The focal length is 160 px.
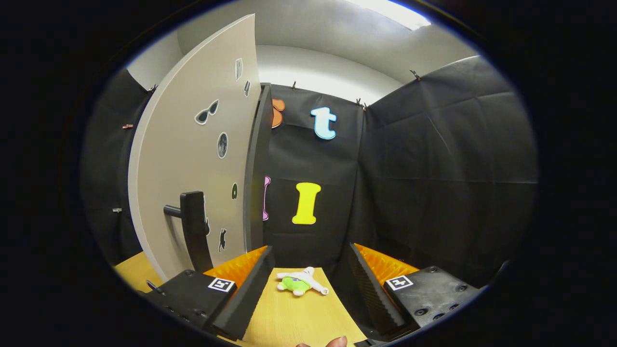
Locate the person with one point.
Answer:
(335, 341)

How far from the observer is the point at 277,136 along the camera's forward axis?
41.5 centimetres

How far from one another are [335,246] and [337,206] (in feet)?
0.546

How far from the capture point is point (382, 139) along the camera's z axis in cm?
39.9

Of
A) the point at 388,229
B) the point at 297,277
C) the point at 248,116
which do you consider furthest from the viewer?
the point at 388,229

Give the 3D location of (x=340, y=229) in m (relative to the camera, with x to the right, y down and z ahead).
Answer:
(0.102, 0.196, 0.480)

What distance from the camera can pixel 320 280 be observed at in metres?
0.270

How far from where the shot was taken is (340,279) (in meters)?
0.431

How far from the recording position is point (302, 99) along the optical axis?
0.441 m

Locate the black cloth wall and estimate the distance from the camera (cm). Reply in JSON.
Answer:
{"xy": [434, 182], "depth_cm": 21.7}

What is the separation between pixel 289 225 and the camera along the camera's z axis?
42.3cm

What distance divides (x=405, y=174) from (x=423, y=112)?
16.6 cm

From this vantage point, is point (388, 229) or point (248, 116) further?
point (388, 229)

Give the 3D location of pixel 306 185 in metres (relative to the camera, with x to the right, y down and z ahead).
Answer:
(-0.009, 0.026, 0.441)

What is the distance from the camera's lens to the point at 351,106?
507 mm

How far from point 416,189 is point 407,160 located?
0.262 feet

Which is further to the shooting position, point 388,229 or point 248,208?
point 388,229

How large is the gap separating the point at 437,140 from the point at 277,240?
0.486m

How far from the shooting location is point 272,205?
40.8 centimetres
